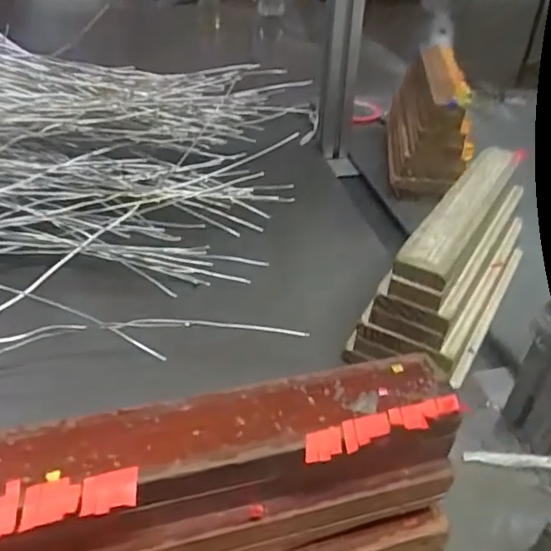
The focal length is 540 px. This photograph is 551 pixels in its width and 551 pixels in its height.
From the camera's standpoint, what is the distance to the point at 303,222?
2.082ft

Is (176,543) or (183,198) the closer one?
(176,543)

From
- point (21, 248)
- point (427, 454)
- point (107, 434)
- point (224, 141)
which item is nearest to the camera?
point (107, 434)

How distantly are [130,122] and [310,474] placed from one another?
1.527 feet

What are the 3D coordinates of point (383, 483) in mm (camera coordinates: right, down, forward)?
(51, 99, 257)

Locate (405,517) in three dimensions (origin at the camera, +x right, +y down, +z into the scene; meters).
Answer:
(0.068, 0.125, 0.280)

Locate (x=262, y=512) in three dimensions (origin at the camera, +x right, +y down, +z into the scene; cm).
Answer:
(-0.6, 10.7, 24.3)

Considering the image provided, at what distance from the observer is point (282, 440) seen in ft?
0.76

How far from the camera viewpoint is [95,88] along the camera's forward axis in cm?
57.8

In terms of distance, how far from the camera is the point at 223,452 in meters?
0.23

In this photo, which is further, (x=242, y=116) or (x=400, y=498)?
(x=242, y=116)

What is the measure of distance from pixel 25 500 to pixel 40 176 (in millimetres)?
424

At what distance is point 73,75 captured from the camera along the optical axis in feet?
1.89

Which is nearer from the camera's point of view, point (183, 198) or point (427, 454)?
point (427, 454)

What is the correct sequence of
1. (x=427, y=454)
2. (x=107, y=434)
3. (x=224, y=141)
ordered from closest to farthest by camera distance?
(x=107, y=434) < (x=427, y=454) < (x=224, y=141)

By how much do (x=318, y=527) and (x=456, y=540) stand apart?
14.9 centimetres

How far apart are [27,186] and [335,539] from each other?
46.1cm

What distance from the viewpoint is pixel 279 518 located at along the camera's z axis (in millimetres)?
244

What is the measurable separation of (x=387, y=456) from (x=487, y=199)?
277mm

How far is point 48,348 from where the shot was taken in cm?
45.2

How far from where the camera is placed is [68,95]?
1.832ft

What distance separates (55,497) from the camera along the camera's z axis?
208mm

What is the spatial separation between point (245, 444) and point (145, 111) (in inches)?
18.10
